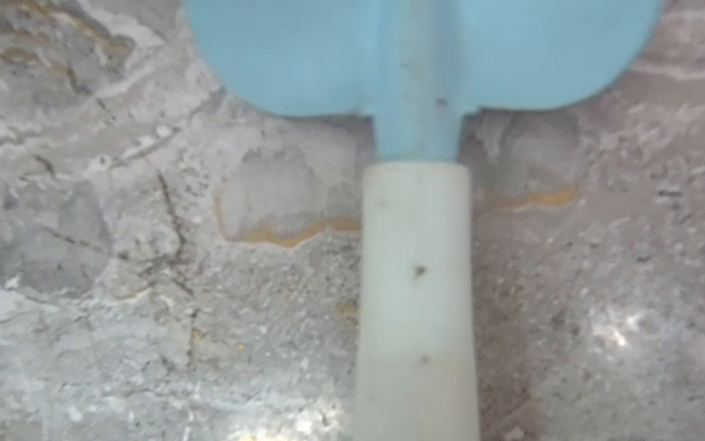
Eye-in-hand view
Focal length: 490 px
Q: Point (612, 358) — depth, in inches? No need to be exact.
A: 3in from the camera.
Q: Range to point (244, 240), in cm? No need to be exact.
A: Looks like 10cm.
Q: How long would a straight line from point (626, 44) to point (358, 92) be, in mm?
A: About 46mm.
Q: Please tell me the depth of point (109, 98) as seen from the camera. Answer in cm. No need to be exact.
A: 11cm.
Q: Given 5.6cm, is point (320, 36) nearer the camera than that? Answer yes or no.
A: No
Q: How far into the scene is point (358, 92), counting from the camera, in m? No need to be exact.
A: Looks like 0.09m.
